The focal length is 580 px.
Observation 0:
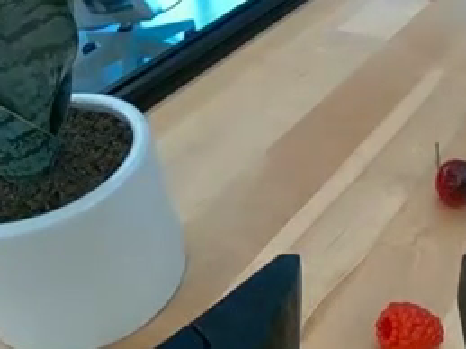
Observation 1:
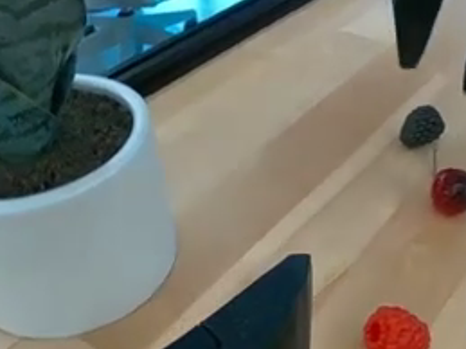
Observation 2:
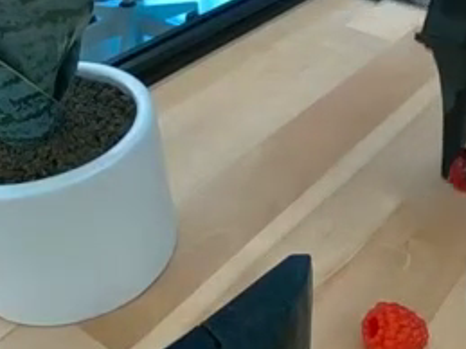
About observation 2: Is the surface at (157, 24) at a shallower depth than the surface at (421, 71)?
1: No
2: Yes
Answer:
1
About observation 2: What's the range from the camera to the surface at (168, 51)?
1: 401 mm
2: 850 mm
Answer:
1
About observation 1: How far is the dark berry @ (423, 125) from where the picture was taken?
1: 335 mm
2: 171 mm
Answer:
1
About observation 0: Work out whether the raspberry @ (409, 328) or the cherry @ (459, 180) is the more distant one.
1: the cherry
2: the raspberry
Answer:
1
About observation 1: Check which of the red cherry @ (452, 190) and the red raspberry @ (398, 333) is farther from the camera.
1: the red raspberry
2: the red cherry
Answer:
2
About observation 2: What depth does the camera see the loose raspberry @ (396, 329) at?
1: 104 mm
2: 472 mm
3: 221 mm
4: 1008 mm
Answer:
3
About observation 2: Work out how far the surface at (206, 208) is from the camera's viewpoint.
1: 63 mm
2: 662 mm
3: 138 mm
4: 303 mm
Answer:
4
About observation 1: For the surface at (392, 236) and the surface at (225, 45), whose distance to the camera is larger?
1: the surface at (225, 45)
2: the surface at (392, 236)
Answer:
1
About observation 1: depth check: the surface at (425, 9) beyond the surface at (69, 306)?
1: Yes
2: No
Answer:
1
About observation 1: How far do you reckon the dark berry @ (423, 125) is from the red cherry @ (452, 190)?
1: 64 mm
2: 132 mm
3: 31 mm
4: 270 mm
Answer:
1
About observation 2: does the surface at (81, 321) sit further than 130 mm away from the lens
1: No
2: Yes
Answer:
2
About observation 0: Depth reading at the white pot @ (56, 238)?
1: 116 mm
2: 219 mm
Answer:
2
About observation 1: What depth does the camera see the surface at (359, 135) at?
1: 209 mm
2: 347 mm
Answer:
2
